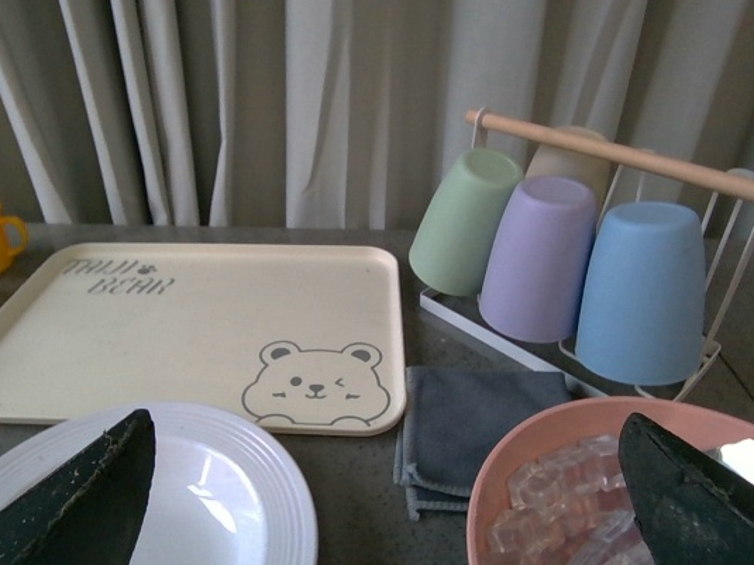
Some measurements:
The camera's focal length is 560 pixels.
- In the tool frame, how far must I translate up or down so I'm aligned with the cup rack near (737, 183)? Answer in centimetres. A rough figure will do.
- Down by 5 cm
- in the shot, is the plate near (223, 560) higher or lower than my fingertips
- Lower
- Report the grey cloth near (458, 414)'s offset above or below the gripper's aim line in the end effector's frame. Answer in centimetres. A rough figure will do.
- Down by 20 cm
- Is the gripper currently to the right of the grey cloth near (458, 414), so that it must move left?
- No
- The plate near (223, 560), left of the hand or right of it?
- Left
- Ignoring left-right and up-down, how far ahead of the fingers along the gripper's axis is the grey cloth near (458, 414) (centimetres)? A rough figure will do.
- Around 24 cm
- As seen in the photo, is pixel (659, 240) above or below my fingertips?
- Above
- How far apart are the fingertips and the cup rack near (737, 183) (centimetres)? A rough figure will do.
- Around 38 cm
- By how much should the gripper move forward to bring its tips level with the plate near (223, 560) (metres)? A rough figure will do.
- Around 0.13 m
